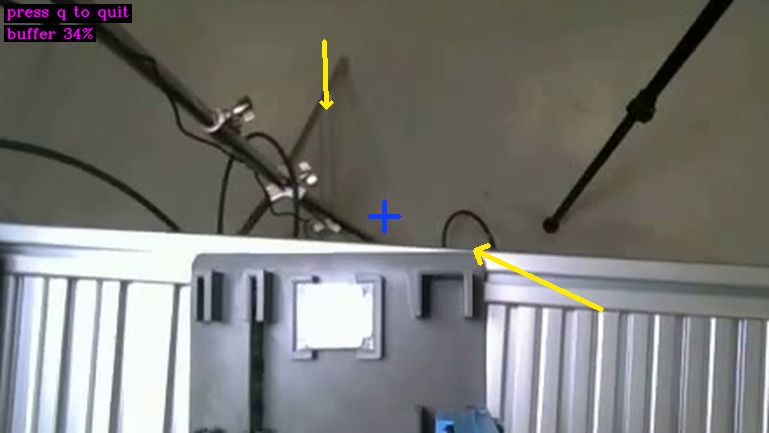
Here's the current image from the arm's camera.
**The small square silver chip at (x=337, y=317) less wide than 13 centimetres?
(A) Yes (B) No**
A

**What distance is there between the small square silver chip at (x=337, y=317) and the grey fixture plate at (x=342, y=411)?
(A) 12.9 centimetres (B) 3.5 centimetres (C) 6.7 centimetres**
C

